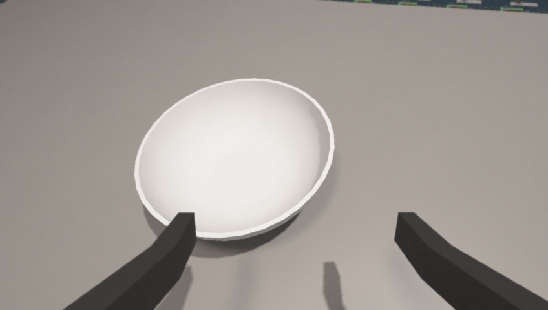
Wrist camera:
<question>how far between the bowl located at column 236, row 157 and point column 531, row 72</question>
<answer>0.323m</answer>
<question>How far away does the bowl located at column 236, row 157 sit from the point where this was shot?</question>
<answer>0.266m</answer>
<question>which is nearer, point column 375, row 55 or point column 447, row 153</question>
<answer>point column 447, row 153</answer>
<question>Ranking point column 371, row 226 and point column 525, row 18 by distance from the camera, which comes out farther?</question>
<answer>point column 525, row 18</answer>
